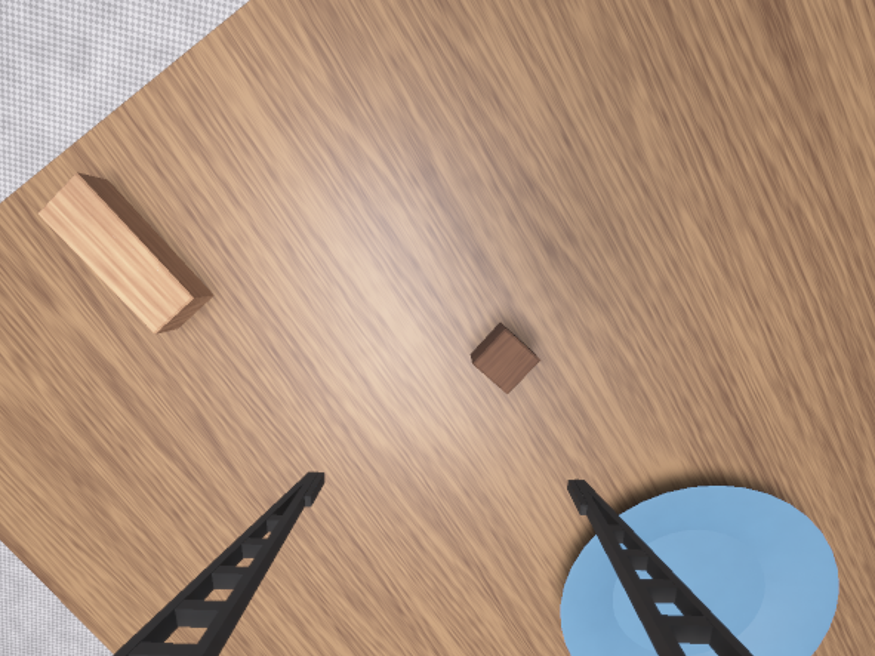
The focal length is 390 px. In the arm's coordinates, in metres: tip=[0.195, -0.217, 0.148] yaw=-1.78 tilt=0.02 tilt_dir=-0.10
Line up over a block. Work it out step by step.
Block: at (504, 359)
Spot straight below the gripper: (449, 376)
Error right in the image: about 0.034 m
Error up in the image: about 0.021 m
Image right, in the arm's axes = (cos(yaw), sin(yaw)) = (cos(-1.78), sin(-1.78)) = (-0.208, -0.978)
Image up, in the arm's axes = (-sin(yaw), cos(yaw)) = (0.978, -0.208)
Move = error right * image right + error up * image up = 0.034 * (-0.208, -0.978) + 0.021 * (0.978, -0.208) = (0.013, -0.038) m
New position = tip + move = (0.195, -0.217) + (0.013, -0.038) = (0.208, -0.255) m
Distance to move = sqrt(0.013^2 + (-0.038)^2) = 0.040 m
Lined up before the move (within 0.02 m)? 0.040 >= 0.02, so no
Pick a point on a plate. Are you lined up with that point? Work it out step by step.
Plate: at (727, 567)
Spot straight below the gripper: (449, 376)
Error right in the image: about 0.224 m
Error up in the image: about -0.150 m
Image right, in the arm's axes = (cos(yaw), sin(yaw)) = (cos(-1.78), sin(-1.78)) = (-0.208, -0.978)
Image up, in the arm's axes = (-sin(yaw), cos(yaw)) = (0.978, -0.208)
Move = error right * image right + error up * image up = 0.224 * (-0.208, -0.978) + (-0.150) * (0.978, -0.208) = (-0.193, -0.188) m
New position = tip + move = (0.195, -0.217) + (-0.193, -0.188) = (0.002, -0.405) m
Distance to move = sqrt((-0.193)^2 + (-0.188)^2) = 0.269 m
Lined up (within 0.02 m)? 0.269 >= 0.02, so no
